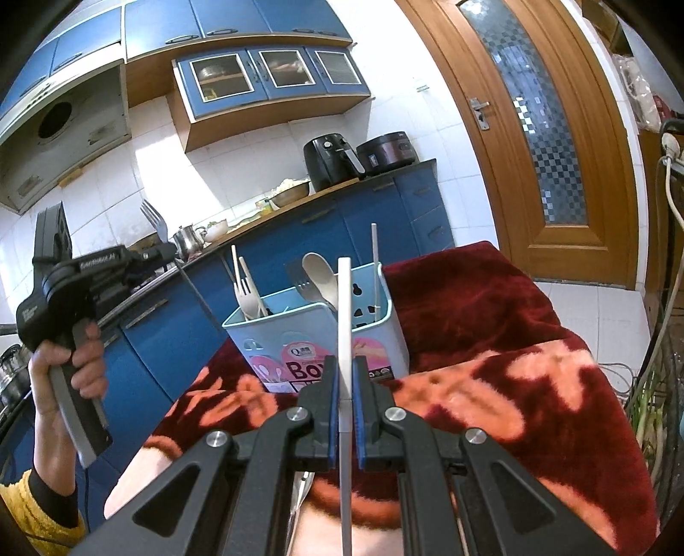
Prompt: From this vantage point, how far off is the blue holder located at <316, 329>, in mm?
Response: 245 mm

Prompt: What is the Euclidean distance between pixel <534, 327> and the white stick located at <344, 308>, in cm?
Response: 22.8 cm

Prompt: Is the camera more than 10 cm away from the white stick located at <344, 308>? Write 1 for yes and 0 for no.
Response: 1

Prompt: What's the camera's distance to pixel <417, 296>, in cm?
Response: 39.1 cm

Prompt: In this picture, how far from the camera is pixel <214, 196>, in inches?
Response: 43.6 in

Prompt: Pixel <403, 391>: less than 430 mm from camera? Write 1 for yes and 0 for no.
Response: 1

